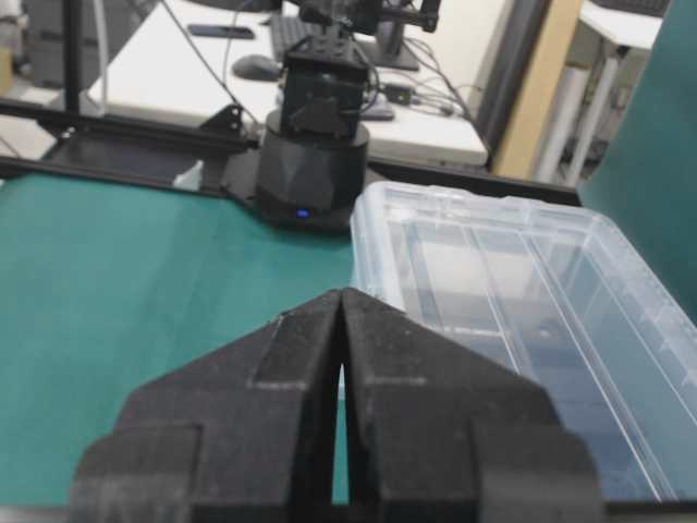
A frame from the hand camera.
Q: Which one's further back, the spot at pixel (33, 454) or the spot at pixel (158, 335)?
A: the spot at pixel (158, 335)
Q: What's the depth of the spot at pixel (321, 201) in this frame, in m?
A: 0.786m
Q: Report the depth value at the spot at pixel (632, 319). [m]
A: 0.451m
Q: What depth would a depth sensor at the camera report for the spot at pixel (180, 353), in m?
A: 0.581m
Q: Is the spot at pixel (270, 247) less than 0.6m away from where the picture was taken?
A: no
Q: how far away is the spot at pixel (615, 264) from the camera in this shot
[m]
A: 0.482m
